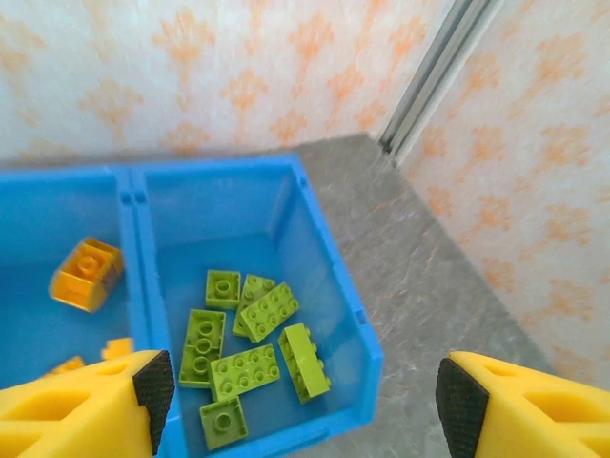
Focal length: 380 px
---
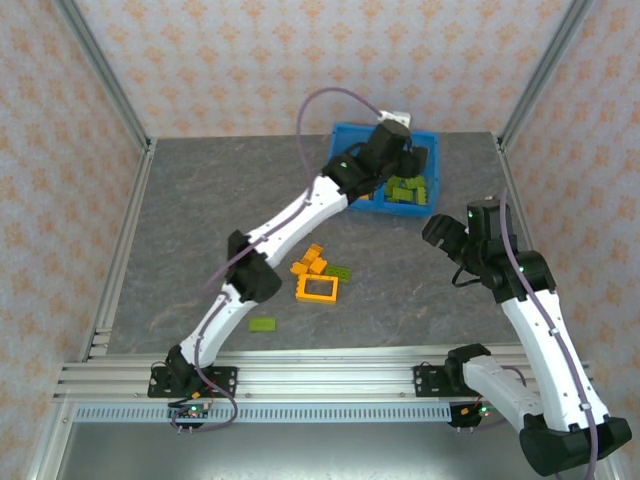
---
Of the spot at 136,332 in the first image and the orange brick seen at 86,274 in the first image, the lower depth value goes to the spot at 136,332 in the first image.
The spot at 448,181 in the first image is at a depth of 23 in.
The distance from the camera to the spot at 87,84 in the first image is 14 in.
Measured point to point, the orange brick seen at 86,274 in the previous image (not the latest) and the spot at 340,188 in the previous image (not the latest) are 13 in apart.
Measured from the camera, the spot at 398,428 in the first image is 14 in away.
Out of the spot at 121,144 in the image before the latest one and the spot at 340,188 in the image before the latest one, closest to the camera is the spot at 121,144 in the image before the latest one.
